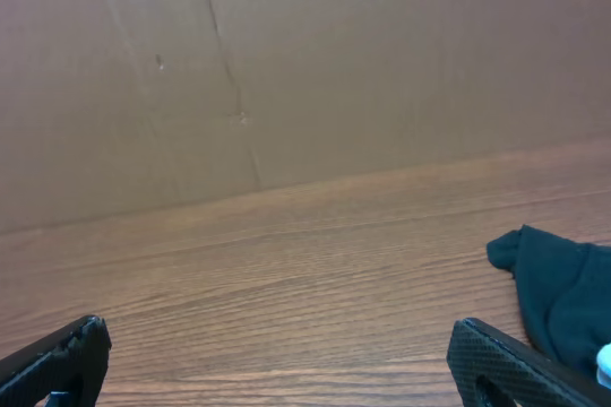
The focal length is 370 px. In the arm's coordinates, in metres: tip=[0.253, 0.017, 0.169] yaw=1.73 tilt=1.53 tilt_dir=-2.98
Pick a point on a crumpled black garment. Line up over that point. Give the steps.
Crumpled black garment: pixel (570, 300)
Spot straight below the gripper: below the image
Offset right in the image: about 0.185 m
Offset up in the image: about 0.135 m
Image right, in the arm's axes = (cos(yaw), sin(yaw)) = (cos(1.73), sin(1.73)) = (-0.159, 0.987)
Image up, in the arm's axes = (-sin(yaw), cos(yaw)) = (-0.987, -0.159)
Move = offset right * image right + offset up * image up = 0.185 * (-0.159, 0.987) + 0.135 * (-0.987, -0.159) = (-0.163, 0.161) m
New position = tip + move = (0.253, 0.017) + (-0.163, 0.161) = (0.090, 0.178) m
Distance to move = sqrt((-0.163)^2 + 0.161^2) = 0.229 m
Lined up before the move (within 0.02 m)? 0.229 >= 0.02, so no
